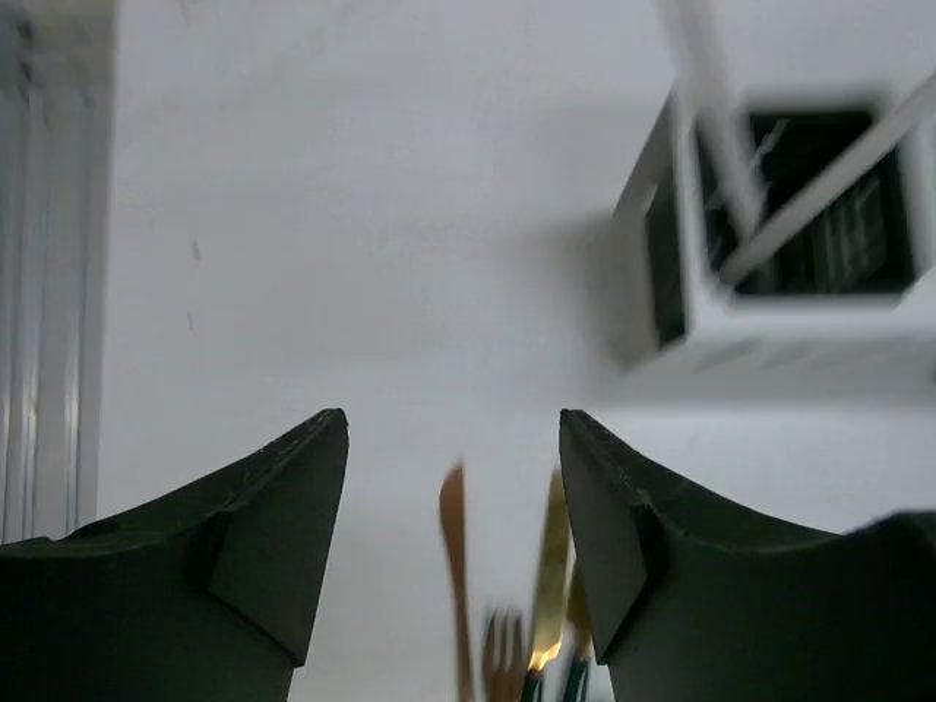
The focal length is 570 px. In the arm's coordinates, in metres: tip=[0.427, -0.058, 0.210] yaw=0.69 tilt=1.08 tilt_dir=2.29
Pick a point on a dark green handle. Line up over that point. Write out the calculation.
Dark green handle: pixel (576, 679)
Spot straight below the gripper: (482, 449)
Offset right in the image: about 0.053 m
Offset up in the image: about -0.128 m
Image right, in the arm's axes = (cos(yaw), sin(yaw)) = (cos(0.69), sin(0.69)) = (0.771, 0.637)
Image up, in the arm's axes = (-sin(yaw), cos(yaw)) = (-0.637, 0.771)
Move = offset right * image right + offset up * image up = 0.053 * (0.771, 0.637) + (-0.128) * (-0.637, 0.771) = (0.122, -0.065) m
Goal = tip + move = (0.427, -0.058) + (0.122, -0.065) = (0.549, -0.123) m
Length of the move = sqrt(0.122^2 + (-0.065)^2) = 0.138 m
Lined up already (within 0.02 m)? 0.138 >= 0.02, so no
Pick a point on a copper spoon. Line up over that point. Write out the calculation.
Copper spoon: pixel (454, 486)
Spot straight below the gripper: (482, 449)
Offset right in the image: about -0.016 m
Offset up in the image: about -0.021 m
Image right, in the arm's axes = (cos(yaw), sin(yaw)) = (cos(0.69), sin(0.69)) = (0.771, 0.637)
Image up, in the arm's axes = (-sin(yaw), cos(yaw)) = (-0.637, 0.771)
Move = offset right * image right + offset up * image up = -0.016 * (0.771, 0.637) + (-0.021) * (-0.637, 0.771) = (0.001, -0.026) m
Goal = tip + move = (0.427, -0.058) + (0.001, -0.026) = (0.428, -0.084) m
Length of the move = sqrt(0.001^2 + (-0.026)^2) = 0.026 m
Lined up already (within 0.02 m)? 0.026 >= 0.02, so no
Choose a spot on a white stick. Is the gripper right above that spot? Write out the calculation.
White stick: pixel (882, 138)
Spot straight below the gripper: (482, 449)
Offset right in the image: about 0.163 m
Offset up in the image: about 0.113 m
Image right, in the arm's axes = (cos(yaw), sin(yaw)) = (cos(0.69), sin(0.69)) = (0.771, 0.637)
Image up, in the arm's axes = (-sin(yaw), cos(yaw)) = (-0.637, 0.771)
Move = offset right * image right + offset up * image up = 0.163 * (0.771, 0.637) + 0.113 * (-0.637, 0.771) = (0.054, 0.191) m
Goal = tip + move = (0.427, -0.058) + (0.054, 0.191) = (0.481, 0.133) m
Length of the move = sqrt(0.054^2 + 0.191^2) = 0.198 m
Lined up (within 0.02 m)? 0.198 >= 0.02, so no
